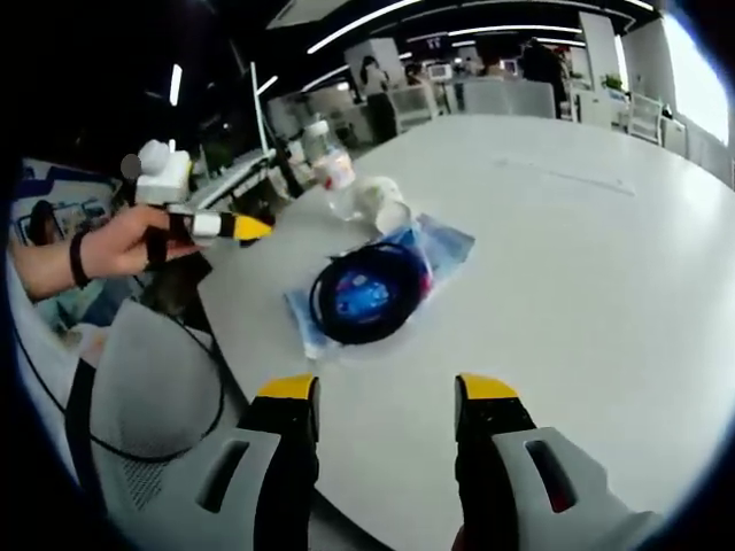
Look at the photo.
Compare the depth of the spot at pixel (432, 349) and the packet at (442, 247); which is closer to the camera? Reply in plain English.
In the depth comparison of the spot at pixel (432, 349) and the packet at (442, 247), the closer one is the spot at pixel (432, 349).

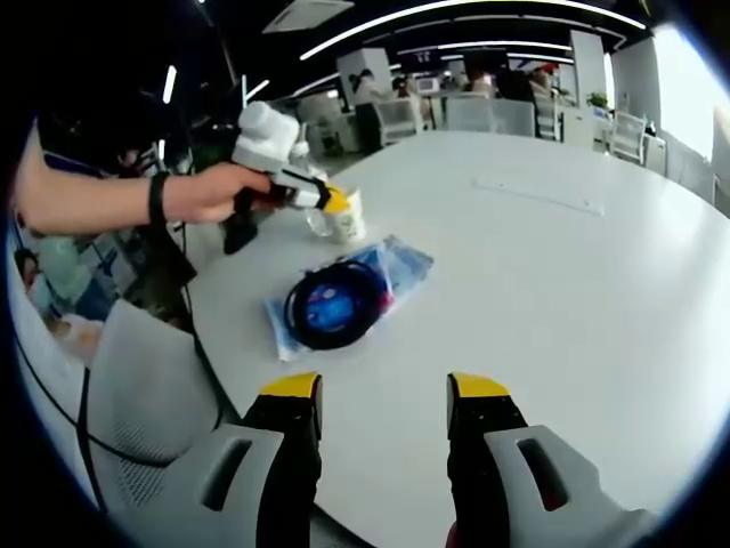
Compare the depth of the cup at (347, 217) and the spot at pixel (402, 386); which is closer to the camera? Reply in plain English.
In the depth comparison of the cup at (347, 217) and the spot at pixel (402, 386), the closer one is the spot at pixel (402, 386).

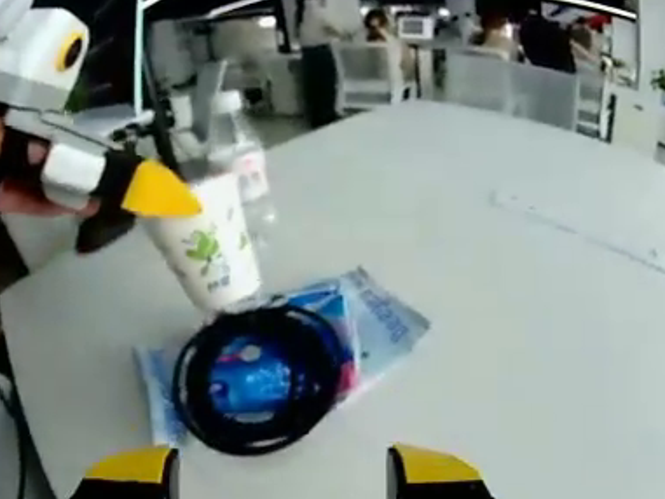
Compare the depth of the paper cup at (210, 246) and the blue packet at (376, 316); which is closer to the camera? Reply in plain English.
In the depth comparison of the paper cup at (210, 246) and the blue packet at (376, 316), the closer one is the paper cup.

